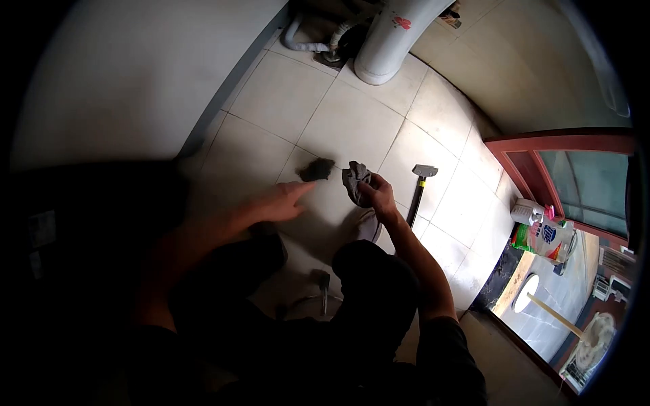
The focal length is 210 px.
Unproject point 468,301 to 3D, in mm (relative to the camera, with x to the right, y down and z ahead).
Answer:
(803, 549, 854)

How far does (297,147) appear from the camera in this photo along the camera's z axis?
0.711 metres

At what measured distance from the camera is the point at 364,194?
0.525 meters

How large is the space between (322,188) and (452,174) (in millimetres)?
542

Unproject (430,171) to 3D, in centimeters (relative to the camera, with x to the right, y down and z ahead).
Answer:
(41.4, -12.4, 72.8)

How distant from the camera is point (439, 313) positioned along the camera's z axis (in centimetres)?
30.8

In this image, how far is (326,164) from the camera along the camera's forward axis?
0.711 meters

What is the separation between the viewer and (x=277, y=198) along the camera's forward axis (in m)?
0.371

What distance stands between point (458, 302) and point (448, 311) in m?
0.789

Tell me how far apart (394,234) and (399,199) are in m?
0.307

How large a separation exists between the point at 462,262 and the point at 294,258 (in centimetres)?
78.9

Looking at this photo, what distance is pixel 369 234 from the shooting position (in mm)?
705

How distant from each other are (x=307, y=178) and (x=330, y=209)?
0.461 ft

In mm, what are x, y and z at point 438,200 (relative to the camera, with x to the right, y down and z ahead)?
(465, -10, 751)

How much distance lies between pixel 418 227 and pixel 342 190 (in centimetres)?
34.6

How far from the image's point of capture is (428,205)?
75.4cm

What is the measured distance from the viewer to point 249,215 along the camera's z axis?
0.341 m

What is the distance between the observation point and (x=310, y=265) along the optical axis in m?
0.794
